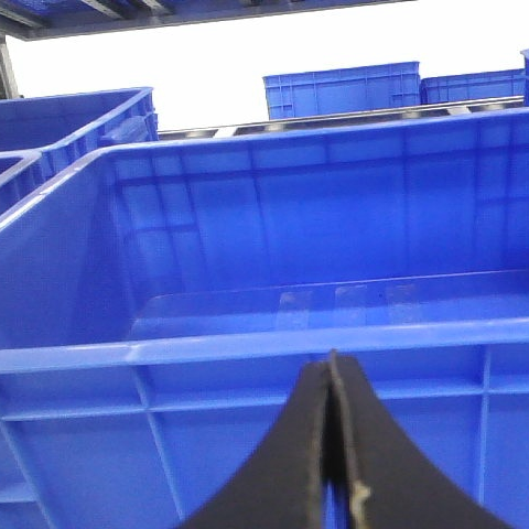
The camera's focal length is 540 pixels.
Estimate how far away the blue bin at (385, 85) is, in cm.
141.3
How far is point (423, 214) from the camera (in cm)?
50.8
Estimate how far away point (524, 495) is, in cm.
24.4
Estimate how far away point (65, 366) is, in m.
0.21
